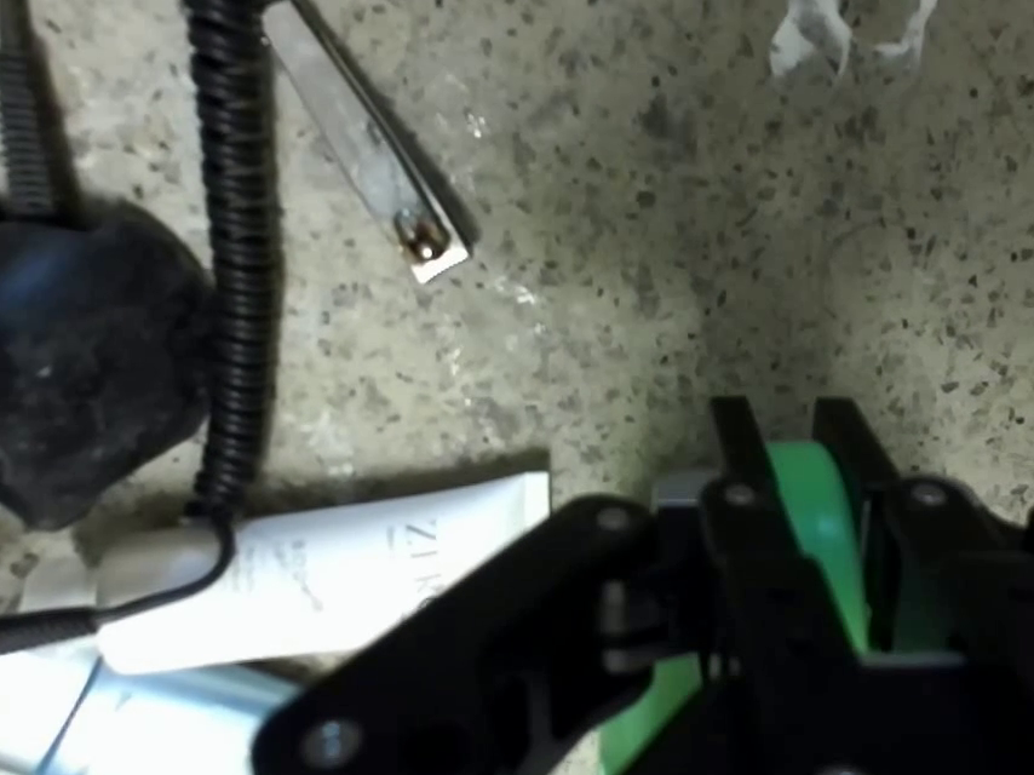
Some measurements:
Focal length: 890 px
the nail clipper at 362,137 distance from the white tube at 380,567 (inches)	4
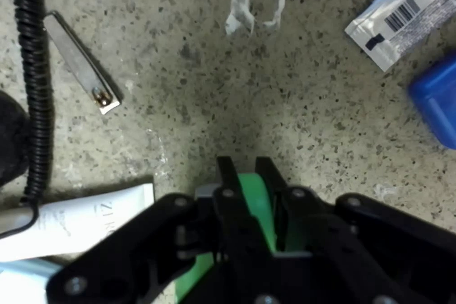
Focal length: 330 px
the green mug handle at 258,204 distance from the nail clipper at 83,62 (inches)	5
